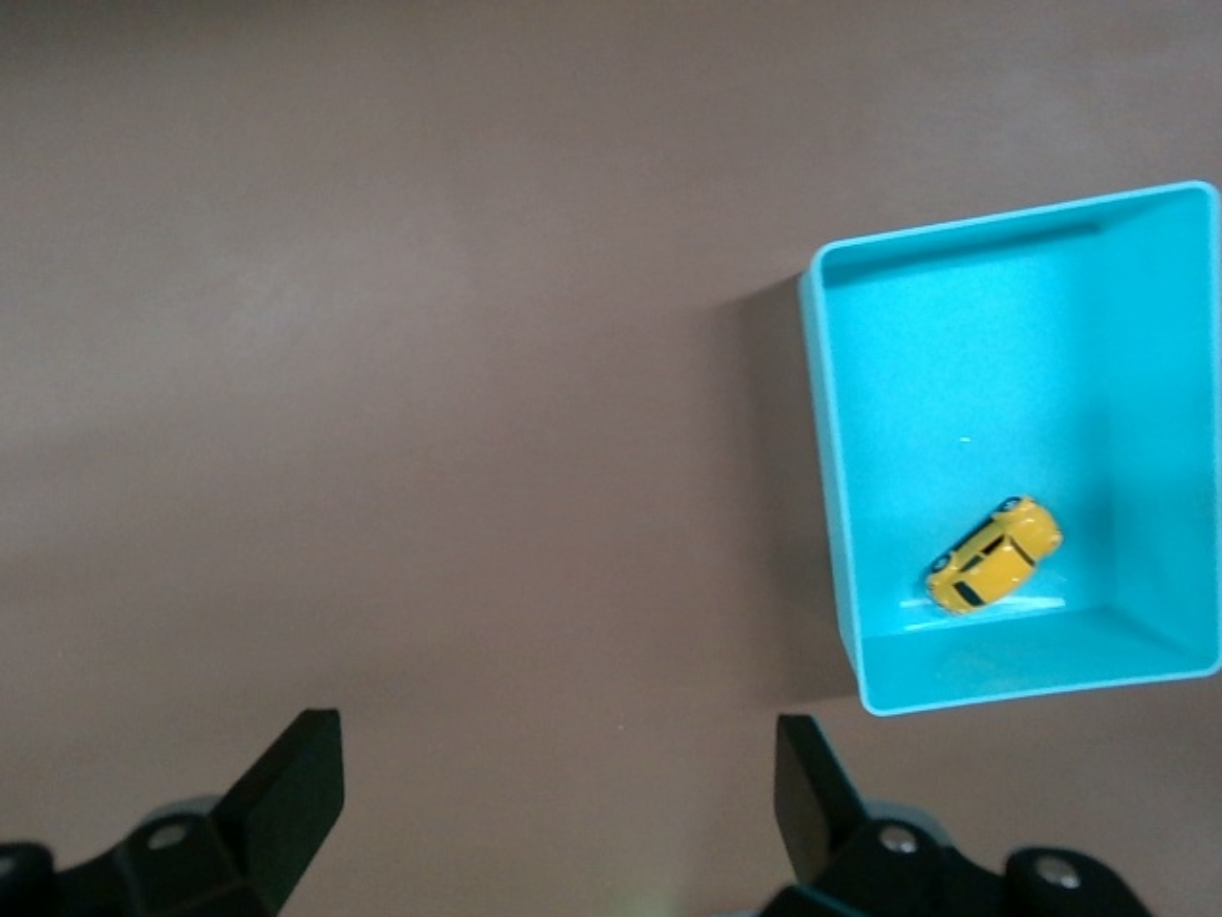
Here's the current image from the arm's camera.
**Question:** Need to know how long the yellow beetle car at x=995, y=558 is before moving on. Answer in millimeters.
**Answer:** around 106mm

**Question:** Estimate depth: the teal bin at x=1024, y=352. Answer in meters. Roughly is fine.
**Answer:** around 0.55m

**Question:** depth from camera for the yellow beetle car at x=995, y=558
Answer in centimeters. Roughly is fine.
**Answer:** around 55cm

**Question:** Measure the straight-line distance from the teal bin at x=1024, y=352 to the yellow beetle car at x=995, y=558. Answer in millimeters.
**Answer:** around 157mm

